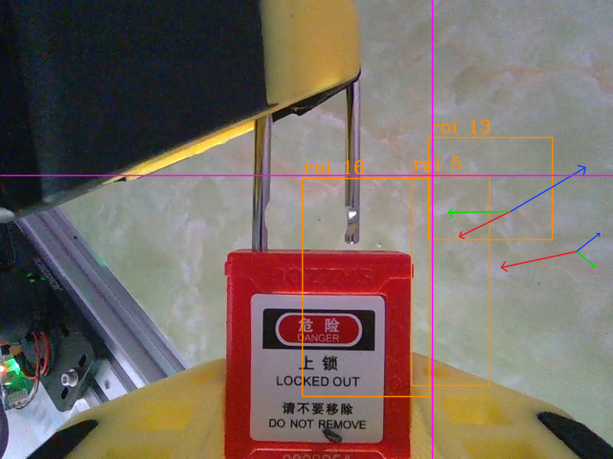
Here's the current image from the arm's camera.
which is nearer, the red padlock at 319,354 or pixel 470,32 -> The red padlock at 319,354
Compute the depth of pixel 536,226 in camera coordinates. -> 174mm
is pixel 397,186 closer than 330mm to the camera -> Yes
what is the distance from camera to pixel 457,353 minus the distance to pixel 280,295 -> 110mm
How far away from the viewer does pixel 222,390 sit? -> 75mm
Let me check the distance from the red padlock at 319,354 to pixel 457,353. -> 137mm
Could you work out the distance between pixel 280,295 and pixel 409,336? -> 27mm
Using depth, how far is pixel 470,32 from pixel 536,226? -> 106mm
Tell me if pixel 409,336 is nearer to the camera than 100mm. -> Yes
